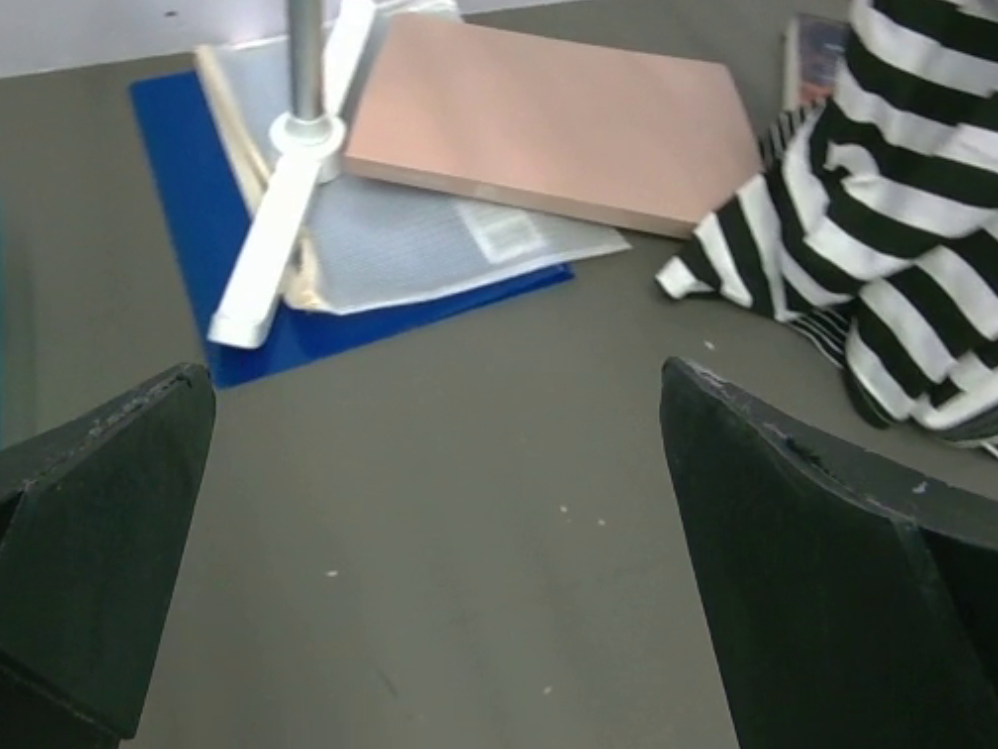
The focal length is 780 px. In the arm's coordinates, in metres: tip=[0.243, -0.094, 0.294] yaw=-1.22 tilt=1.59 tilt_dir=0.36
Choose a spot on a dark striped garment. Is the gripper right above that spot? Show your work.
Dark striped garment: pixel (890, 232)
Going straight down, the gripper lands at: (405, 716)
Error right in the picture ~ 0.258 m
Error up in the picture ~ 0.220 m
Picture right, in the arm's axes = (cos(yaw), sin(yaw)) = (cos(-1.22), sin(-1.22)) = (0.344, -0.939)
Picture up, in the arm's axes = (-sin(yaw), cos(yaw)) = (0.939, 0.344)
Move = error right * picture right + error up * picture up = 0.258 * (0.344, -0.939) + 0.220 * (0.939, 0.344) = (0.295, -0.167) m
New position = tip + move = (0.243, -0.094) + (0.295, -0.167) = (0.538, -0.261) m
Distance to move = sqrt(0.295**2 + (-0.167)**2) = 0.339 m
Lined up (within 0.02 m)? 0.339 >= 0.02, so no
